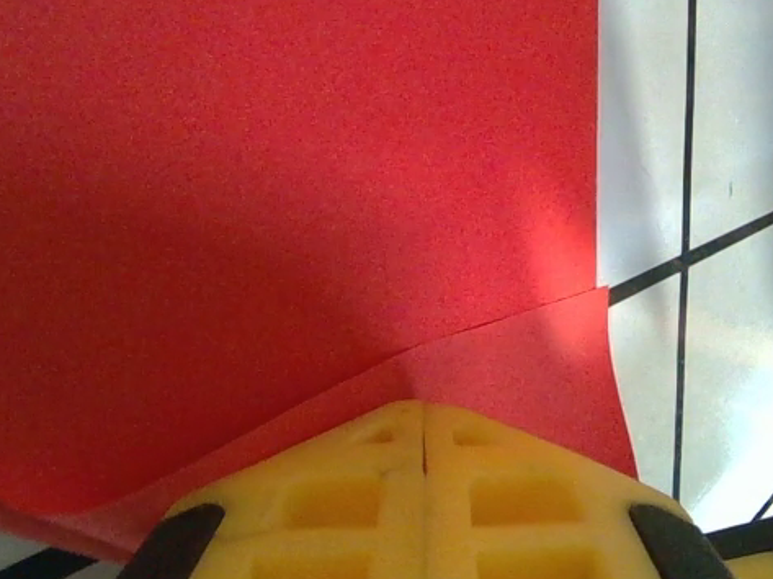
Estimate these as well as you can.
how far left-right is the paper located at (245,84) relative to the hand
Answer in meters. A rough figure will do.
0.02 to the left
